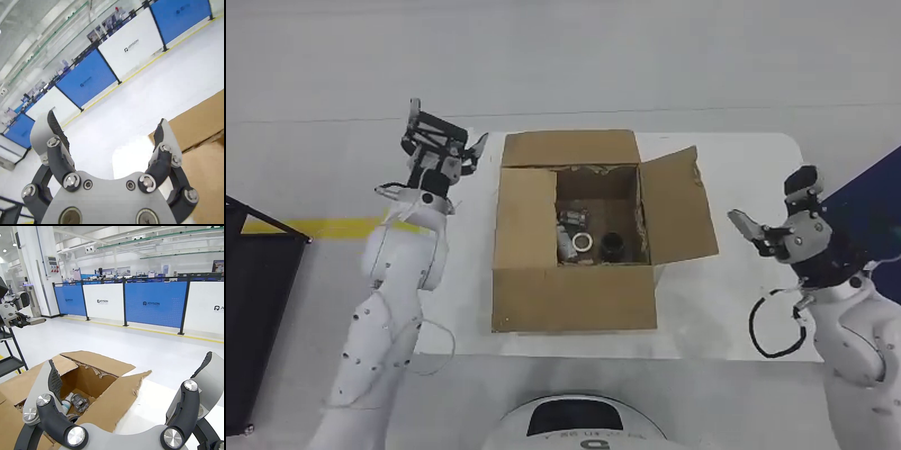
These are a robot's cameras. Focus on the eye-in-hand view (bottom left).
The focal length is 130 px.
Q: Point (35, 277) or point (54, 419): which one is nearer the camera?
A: It's point (54, 419).
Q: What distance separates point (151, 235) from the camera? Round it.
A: It's 4.4 m away.
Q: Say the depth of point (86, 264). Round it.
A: That's 5.8 m.
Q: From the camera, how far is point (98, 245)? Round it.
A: Maybe 5.3 m.
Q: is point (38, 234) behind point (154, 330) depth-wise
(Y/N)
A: Y
